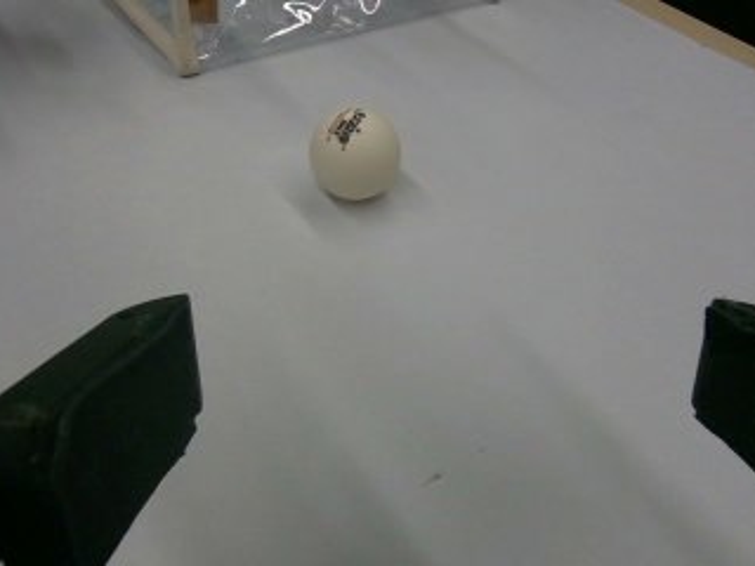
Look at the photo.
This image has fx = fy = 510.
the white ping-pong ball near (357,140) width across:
37 millimetres
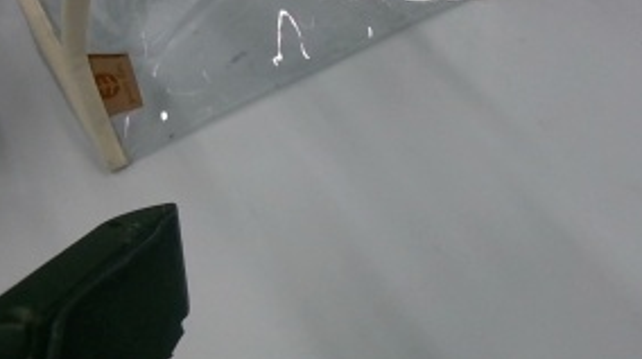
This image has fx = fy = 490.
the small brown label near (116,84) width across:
16 millimetres
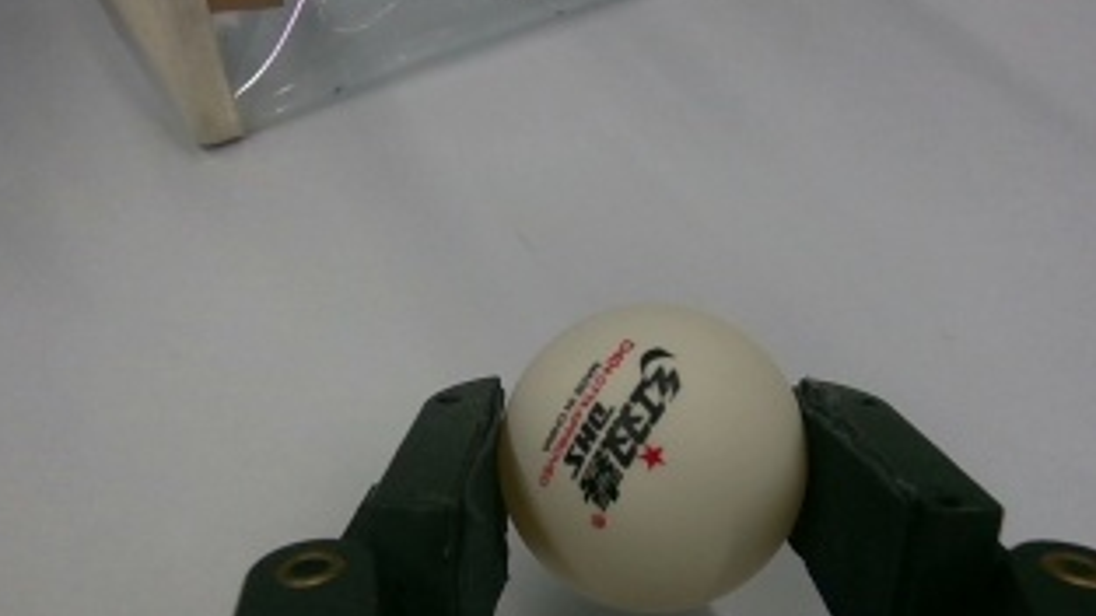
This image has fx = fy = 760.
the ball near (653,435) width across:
31 millimetres
